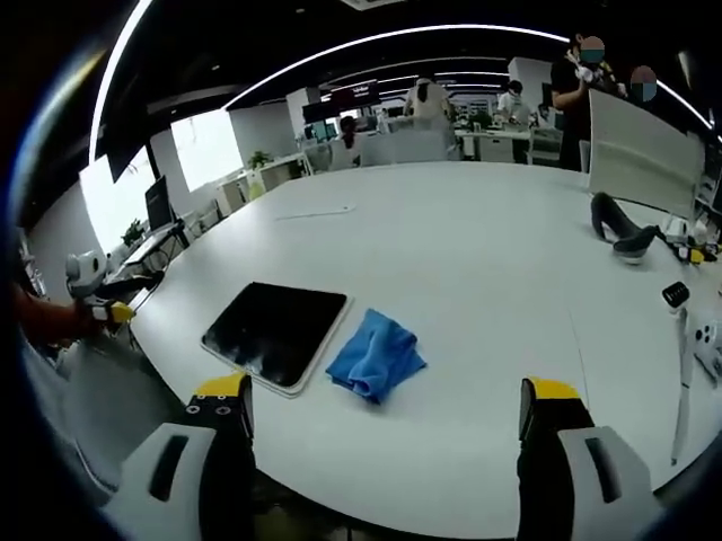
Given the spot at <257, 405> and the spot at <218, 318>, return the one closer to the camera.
The spot at <257, 405>.
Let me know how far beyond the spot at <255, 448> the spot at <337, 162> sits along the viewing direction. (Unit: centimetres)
212.7 centimetres.
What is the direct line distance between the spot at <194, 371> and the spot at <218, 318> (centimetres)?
11.1 centimetres.
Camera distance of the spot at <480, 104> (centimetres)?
374.6 centimetres.
